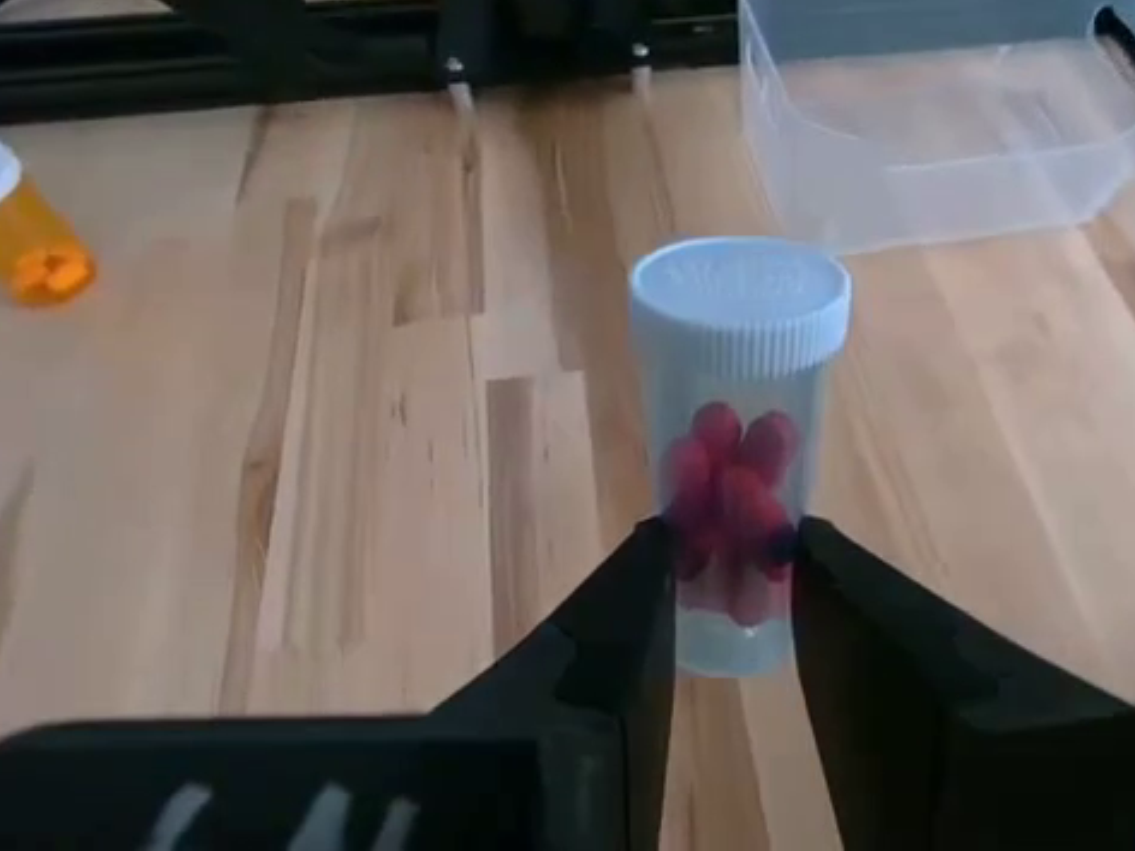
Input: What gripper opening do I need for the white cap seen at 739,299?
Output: Best guess: 2.3 cm.
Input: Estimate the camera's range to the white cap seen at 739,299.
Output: Roughly 8.2 cm.
